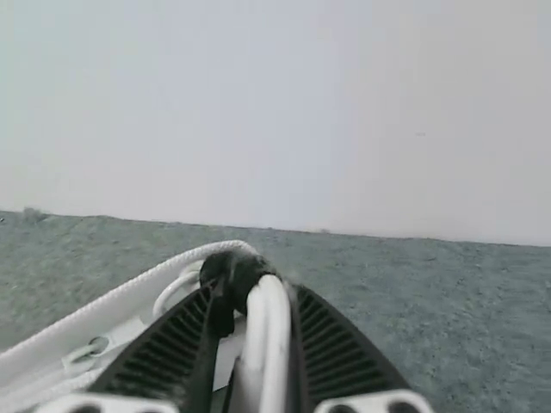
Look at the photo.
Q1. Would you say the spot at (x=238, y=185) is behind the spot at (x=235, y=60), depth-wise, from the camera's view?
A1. yes

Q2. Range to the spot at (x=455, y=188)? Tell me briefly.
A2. The estimated depth of the spot at (x=455, y=188) from the camera is 42.6 cm.

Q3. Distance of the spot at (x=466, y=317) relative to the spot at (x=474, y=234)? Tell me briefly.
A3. From the spot at (x=474, y=234) to the spot at (x=466, y=317) it is 14.3 cm.

